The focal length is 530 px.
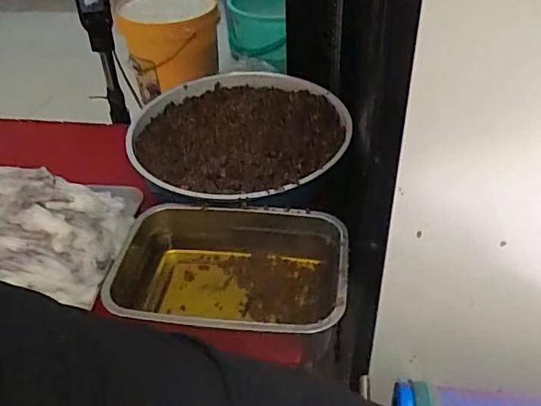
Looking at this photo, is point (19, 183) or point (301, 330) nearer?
point (301, 330)

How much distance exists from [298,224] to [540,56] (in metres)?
0.268

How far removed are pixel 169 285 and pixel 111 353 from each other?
28.2 centimetres

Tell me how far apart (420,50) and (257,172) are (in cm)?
33.1

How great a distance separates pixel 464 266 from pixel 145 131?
1.323 ft

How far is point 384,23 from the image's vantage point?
79.8 centimetres

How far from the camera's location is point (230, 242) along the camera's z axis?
22.09 inches

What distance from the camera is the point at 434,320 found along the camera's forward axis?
52.3 cm

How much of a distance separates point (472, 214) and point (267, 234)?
0.204 meters

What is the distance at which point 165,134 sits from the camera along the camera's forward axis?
66.5 cm

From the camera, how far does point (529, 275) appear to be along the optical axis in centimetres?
46.6

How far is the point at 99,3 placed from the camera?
90.3cm

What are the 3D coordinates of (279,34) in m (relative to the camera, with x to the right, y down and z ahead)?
(0.023, -0.451, 1.424)

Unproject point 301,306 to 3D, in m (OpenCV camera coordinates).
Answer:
(0.029, 0.097, 0.497)

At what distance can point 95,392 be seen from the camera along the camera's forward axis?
0.261 meters

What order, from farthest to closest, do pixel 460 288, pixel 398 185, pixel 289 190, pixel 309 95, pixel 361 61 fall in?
pixel 361 61
pixel 309 95
pixel 289 190
pixel 460 288
pixel 398 185

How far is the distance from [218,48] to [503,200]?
3.903 feet

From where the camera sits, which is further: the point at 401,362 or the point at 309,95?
the point at 309,95

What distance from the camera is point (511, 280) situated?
474mm

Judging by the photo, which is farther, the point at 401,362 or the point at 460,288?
the point at 401,362

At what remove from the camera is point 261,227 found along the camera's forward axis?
545mm

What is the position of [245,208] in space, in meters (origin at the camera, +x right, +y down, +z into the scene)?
(-0.025, 0.006, 0.539)

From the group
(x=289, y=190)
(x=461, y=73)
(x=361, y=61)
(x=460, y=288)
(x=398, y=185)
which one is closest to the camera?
(x=461, y=73)
